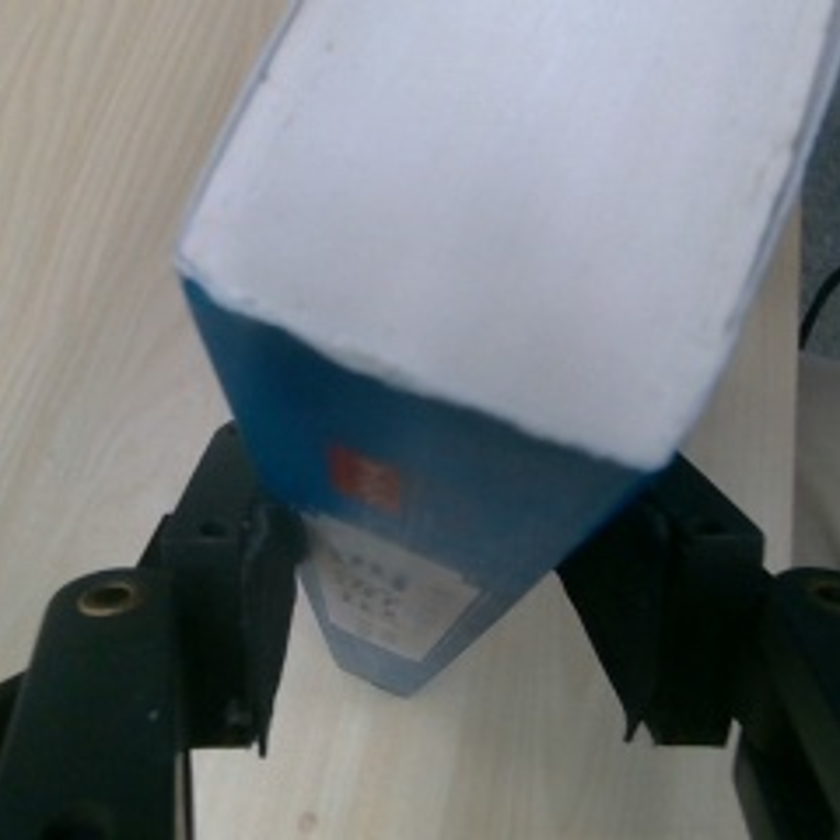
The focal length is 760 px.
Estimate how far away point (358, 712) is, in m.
0.26
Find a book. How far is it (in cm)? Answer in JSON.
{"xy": [495, 201], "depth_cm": 5.0}
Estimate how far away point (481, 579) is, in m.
0.08
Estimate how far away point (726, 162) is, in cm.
5.0
